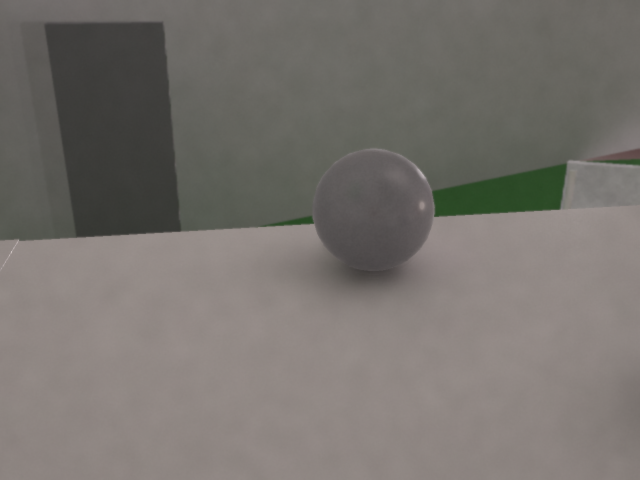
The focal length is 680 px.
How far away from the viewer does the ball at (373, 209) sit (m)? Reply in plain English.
That's 0.22 metres.
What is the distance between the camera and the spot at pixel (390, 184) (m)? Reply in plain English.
About 0.22 metres.
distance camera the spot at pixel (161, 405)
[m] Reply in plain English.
0.17 metres, roughly.
